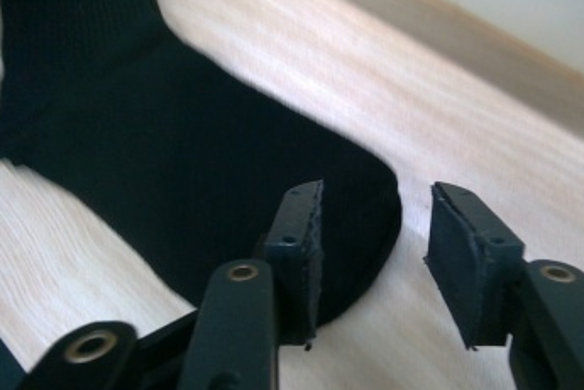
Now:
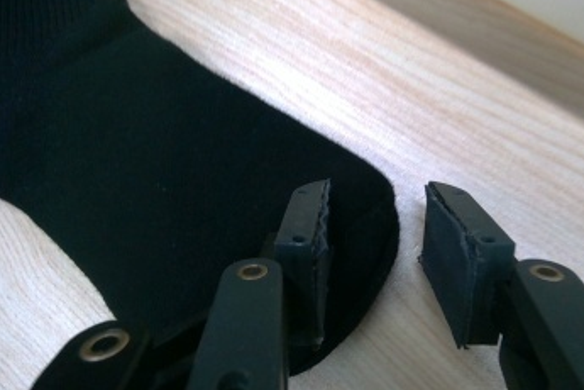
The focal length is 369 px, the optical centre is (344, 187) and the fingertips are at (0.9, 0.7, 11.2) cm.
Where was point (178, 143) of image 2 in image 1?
[210, 137]
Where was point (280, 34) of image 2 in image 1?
[298, 46]
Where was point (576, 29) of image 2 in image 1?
[546, 46]
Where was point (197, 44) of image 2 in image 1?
[225, 53]
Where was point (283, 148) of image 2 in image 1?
[302, 141]
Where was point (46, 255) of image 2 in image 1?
[93, 234]
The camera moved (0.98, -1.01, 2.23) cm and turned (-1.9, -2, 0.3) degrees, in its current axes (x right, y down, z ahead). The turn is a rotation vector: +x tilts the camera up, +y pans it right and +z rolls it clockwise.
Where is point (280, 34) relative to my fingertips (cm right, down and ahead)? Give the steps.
Same point in image 1: (298, 46)
Lens distortion: small
Without the rotation = (298, 46) rotated by (1.9, 2, -0.3) degrees = (310, 33)
Parallax in x = 310 - 280 = 30 px
Pixels from centre = 310 - 344 = -34 px
Depth = (focal length * move right - pixels from centre * move ahead) / parallax = (369 * 0.98 - (-34) * 2.23) / 30 = (361.62 - (-75.82)) / 30 = 437.44 / 30 = 14.6 cm
Right of the camera = (x - centre x) * depth / focal length = (280 - 344) * 14.6 / 369 = -2.5 cm
Down from the camera = (y - centre y) * depth / focal length = (34 - 187) * 14.6 / 369 = -6.1 cm
Offset = (right, down, depth) - fingertips = (-2.5, -6.1, 14.6) - (0.9, 0.7, 11.2) = (-3.4, -6.8, 3.4) cm
Between the fingers? no
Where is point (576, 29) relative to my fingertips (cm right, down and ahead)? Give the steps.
Same point in image 1: (546, 46)
Lens distortion: small
Without the rotation = (546, 46) rotated by (1.9, 2, -0.3) degrees = (565, 28)
Parallax in x = 565 - 576 = -11 px
Pixels from centre = 565 - 344 = 221 px
Depth = (focal length * move right - pixels from centre * move ahead) / parallax = (369 * 0.98 - 221 * 2.23) / (-11) = (361.62 - 492.83) / (-11) = -131.21 / (-11) = 11.9 cm
Right of the camera: about 7.6 cm
Down from the camera: about -5.2 cm
Offset = (right, down, depth) - fingertips = (7.6, -5.2, 11.9) - (0.9, 0.7, 11.2) = (6.7, -5.9, 0.7) cm
Between the fingers? no
